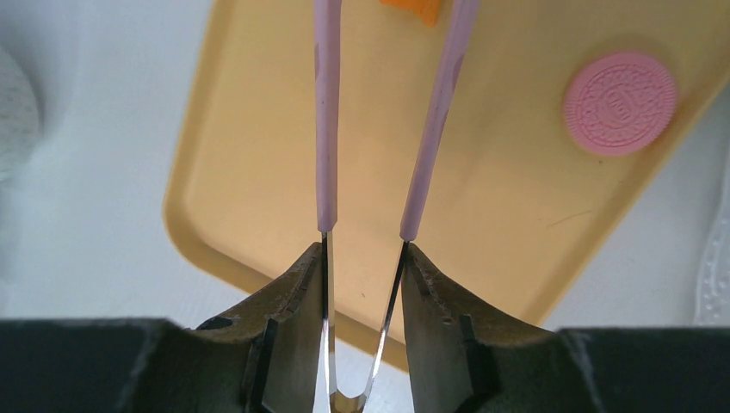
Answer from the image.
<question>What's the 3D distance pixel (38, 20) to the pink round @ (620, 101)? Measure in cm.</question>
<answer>30.8</answer>
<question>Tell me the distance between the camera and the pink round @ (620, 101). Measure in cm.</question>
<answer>16.3</answer>
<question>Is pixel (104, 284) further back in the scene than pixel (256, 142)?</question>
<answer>yes</answer>
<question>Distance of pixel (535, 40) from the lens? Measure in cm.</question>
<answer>16.7</answer>
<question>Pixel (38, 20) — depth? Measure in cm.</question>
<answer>20.9</answer>
